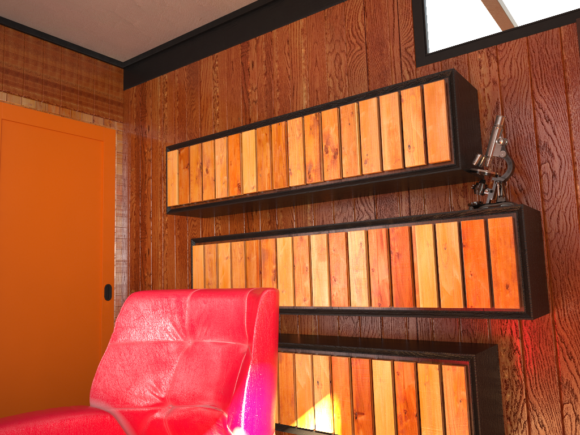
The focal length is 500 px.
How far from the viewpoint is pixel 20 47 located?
3.09 metres

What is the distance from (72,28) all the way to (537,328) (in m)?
3.08

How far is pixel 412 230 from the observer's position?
192cm

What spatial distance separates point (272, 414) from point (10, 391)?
2.31 metres

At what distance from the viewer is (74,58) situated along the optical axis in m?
3.37

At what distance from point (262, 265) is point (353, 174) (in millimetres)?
621

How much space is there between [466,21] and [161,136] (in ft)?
6.68

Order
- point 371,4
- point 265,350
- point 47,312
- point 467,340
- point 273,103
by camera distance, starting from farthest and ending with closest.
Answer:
point 47,312
point 273,103
point 371,4
point 467,340
point 265,350

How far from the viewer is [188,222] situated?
315 centimetres

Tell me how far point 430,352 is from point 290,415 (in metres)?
0.71

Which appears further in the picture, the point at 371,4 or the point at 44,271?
the point at 44,271

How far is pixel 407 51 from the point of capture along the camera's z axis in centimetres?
234

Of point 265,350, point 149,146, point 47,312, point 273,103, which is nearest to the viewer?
point 265,350

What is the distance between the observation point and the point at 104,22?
310 cm

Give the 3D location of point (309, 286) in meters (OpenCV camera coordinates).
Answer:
(0.09, 0.30, 2.19)

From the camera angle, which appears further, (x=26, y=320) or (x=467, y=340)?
(x=26, y=320)

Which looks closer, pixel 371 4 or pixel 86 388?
pixel 371 4

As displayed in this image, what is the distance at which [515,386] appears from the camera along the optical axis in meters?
1.96

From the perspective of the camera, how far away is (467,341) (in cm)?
208

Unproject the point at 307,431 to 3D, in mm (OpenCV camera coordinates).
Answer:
(75, 926, 2169)

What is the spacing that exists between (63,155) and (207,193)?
1269 millimetres

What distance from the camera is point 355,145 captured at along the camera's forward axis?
210 centimetres

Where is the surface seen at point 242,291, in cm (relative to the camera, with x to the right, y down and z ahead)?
(-14, 21, 144)
